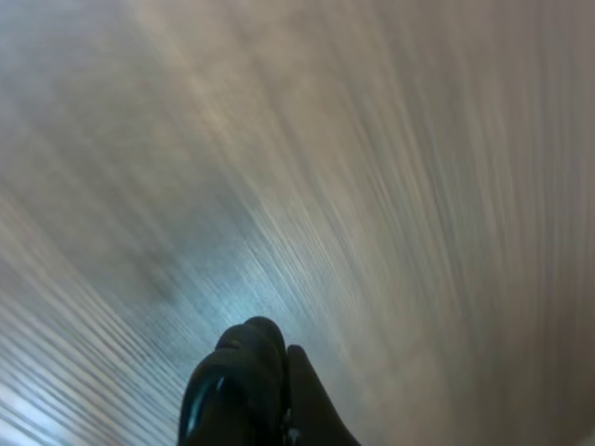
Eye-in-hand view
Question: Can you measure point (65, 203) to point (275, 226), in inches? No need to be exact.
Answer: 6

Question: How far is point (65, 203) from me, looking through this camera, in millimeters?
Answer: 249

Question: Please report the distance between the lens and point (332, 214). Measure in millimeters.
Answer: 341

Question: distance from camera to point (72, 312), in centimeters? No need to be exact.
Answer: 28

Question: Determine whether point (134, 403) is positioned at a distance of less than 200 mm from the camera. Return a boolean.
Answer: false

